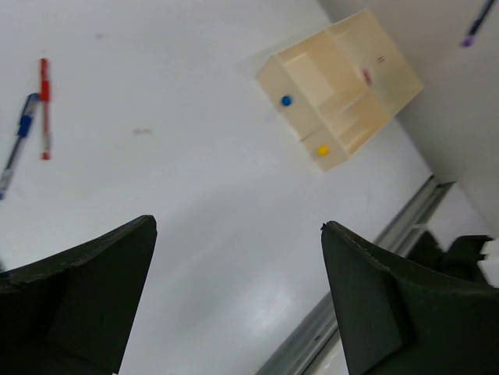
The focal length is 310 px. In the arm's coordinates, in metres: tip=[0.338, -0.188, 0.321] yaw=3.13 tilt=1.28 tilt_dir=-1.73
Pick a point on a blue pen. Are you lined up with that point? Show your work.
Blue pen: pixel (18, 144)
Where the gripper would land if lowered straight down: (147, 275)
Error right in the picture ≈ -0.178 m
Error up in the picture ≈ 0.149 m
Picture right, in the arm's axes = (cos(yaw), sin(yaw)) = (cos(3.13), sin(3.13)) = (-1.000, 0.012)
Picture up, in the arm's axes = (-sin(yaw), cos(yaw)) = (-0.012, -1.000)
Move = error right × picture right + error up × picture up = -0.178 × (-1.000, 0.012) + 0.149 × (-0.012, -1.000) = (0.176, -0.151) m
Target = tip + move = (0.338, -0.188) + (0.176, -0.151) = (0.514, -0.339) m
Distance to move = √(0.176² + (-0.151)²) = 0.232 m
Lined up (within 0.02 m)? 0.232 ≥ 0.02, so no
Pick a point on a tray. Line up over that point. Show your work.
Tray: pixel (302, 125)
Where the gripper would land if lowered straight down: (147, 275)
Error right in the picture ≈ 0.236 m
Error up in the picture ≈ 0.275 m
Picture right, in the arm's axes = (cos(yaw), sin(yaw)) = (cos(3.13), sin(3.13)) = (-1.000, 0.012)
Picture up, in the arm's axes = (-sin(yaw), cos(yaw)) = (-0.012, -1.000)
Move = error right × picture right + error up × picture up = 0.236 × (-1.000, 0.012) + 0.275 × (-0.012, -1.000) = (-0.239, -0.272) m
Target = tip + move = (0.338, -0.188) + (-0.239, -0.272) = (0.099, -0.460) m
Distance to move = √((-0.239)² + (-0.272)²) = 0.362 m
Lined up before the move (within 0.02 m)? 0.362 ≥ 0.02, so no
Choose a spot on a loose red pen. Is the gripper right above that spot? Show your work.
Loose red pen: pixel (44, 109)
Where the gripper would land if lowered straight down: (147, 275)
Error right in the picture ≈ -0.160 m
Error up in the picture ≈ 0.205 m
Picture right, in the arm's axes = (cos(yaw), sin(yaw)) = (cos(3.13), sin(3.13)) = (-1.000, 0.012)
Picture up, in the arm's axes = (-sin(yaw), cos(yaw)) = (-0.012, -1.000)
Move = error right × picture right + error up × picture up = -0.160 × (-1.000, 0.012) + 0.205 × (-0.012, -1.000) = (0.158, -0.207) m
Target = tip + move = (0.338, -0.188) + (0.158, -0.207) = (0.496, -0.395) m
Distance to move = √(0.158² + (-0.207)²) = 0.260 m
Lined up (within 0.02 m)? 0.260 ≥ 0.02, so no
